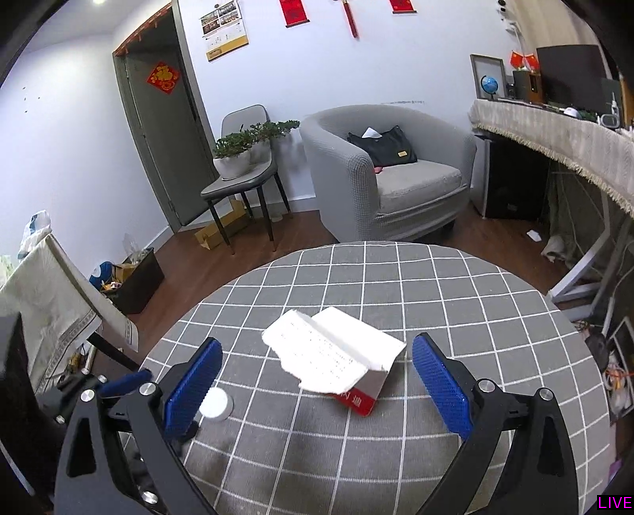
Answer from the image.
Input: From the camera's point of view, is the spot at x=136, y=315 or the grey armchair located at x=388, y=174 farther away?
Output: the spot at x=136, y=315
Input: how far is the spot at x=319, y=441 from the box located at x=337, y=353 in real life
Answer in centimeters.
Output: roughly 7.5 cm
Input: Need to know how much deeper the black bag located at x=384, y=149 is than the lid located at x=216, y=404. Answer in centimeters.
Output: roughly 93.7 cm
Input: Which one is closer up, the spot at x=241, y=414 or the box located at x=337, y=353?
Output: the box located at x=337, y=353
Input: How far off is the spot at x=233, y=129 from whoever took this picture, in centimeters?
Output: roughly 132.8 cm
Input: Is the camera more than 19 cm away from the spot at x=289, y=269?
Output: yes
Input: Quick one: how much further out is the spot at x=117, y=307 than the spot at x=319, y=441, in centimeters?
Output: roughly 101.3 cm
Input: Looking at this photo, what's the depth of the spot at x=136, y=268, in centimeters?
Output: roughly 120.6 cm
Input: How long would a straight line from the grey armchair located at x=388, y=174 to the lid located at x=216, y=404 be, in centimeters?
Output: roughly 100.4 cm
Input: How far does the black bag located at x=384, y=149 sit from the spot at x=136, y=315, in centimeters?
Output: roughly 173.2 cm
